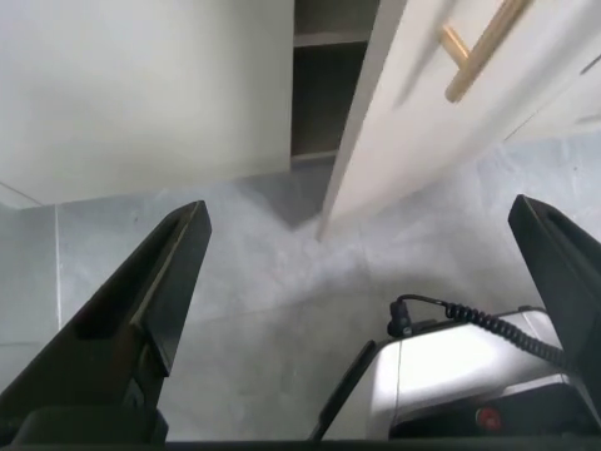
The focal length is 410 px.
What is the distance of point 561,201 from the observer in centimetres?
81.4

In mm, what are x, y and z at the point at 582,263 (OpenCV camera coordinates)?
(73, 10, 100)

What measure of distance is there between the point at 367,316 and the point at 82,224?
522 millimetres

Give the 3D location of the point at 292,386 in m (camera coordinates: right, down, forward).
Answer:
(-0.013, 0.282, 0.718)

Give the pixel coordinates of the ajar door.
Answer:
(435, 75)

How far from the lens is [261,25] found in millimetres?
337

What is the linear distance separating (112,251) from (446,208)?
2.020ft

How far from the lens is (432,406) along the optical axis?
50.7cm

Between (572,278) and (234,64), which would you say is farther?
(234,64)

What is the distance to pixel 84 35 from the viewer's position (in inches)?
12.69

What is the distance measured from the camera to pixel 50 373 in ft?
0.261

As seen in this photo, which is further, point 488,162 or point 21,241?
point 488,162

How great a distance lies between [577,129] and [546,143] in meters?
0.095

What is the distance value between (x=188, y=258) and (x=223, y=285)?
0.632m

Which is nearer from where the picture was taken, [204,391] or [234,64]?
[234,64]

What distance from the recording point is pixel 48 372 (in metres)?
0.080

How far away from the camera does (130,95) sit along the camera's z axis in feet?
1.314

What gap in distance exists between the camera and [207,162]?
564 millimetres
